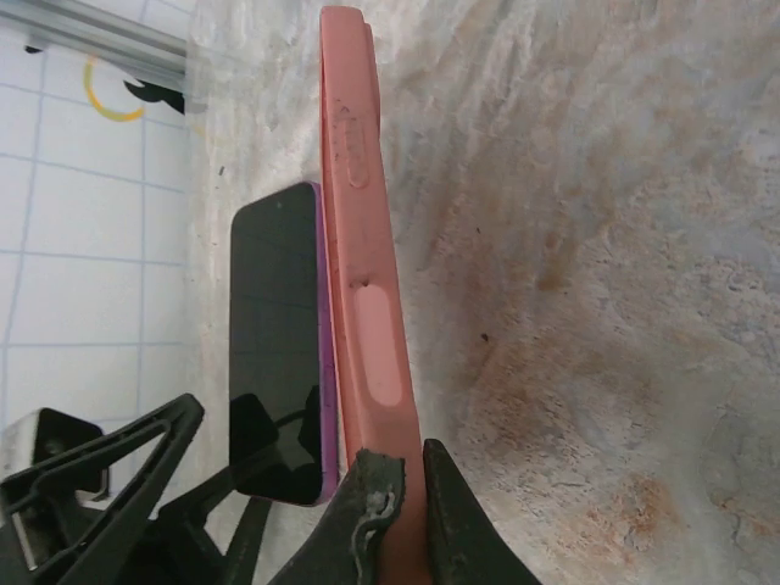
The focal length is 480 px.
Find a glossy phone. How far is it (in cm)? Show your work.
Position in the image: (283, 371)
Opposite edges: (283, 190), (283, 500)
Span in pixels = 500 - 190 = 310 px
True span: about 14.7 cm
Distance from the camera = focal length * true span / span in pixels = 480 * 14.7 / 310 = 22.8 cm
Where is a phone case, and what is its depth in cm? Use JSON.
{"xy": [369, 340], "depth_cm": 8.3}
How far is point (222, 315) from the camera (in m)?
0.343
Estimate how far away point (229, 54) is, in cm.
37.2
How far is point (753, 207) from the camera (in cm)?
9.3
